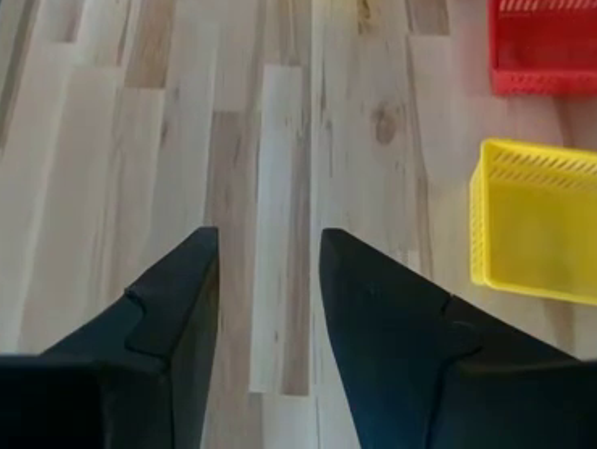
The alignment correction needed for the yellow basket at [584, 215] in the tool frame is 28.4 cm right and 13.3 cm down.
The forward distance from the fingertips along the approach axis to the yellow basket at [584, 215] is 29.5 cm.
